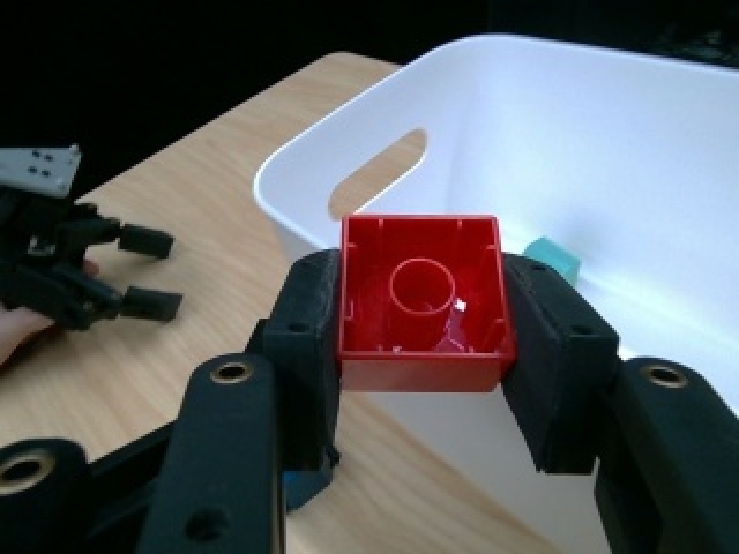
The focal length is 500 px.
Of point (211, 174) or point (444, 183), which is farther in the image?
point (211, 174)

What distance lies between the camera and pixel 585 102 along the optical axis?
0.269 meters

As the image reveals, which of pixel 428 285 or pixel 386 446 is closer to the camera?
pixel 428 285

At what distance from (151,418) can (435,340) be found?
0.931 ft

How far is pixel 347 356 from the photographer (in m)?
0.090

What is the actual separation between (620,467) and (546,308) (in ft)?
0.082

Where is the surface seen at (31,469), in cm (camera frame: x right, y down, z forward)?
(-3.8, 2.2, 5.7)

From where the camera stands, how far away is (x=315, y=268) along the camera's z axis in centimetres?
9.7

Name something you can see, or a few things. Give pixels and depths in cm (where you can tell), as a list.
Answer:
- white bin (696, 162): 24.6 cm
- red hollow block (421, 296): 10.8 cm
- teal block (553, 257)

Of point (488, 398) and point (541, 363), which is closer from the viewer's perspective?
point (541, 363)

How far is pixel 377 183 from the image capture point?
456 millimetres

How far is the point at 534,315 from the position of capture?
81mm

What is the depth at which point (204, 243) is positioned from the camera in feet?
1.453

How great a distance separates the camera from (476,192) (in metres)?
0.351

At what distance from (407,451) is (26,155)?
296 millimetres

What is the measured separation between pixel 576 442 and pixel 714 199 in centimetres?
23.3

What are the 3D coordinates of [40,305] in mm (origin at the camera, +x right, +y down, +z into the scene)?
(-213, 19, 326)

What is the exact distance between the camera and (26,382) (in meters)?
0.368
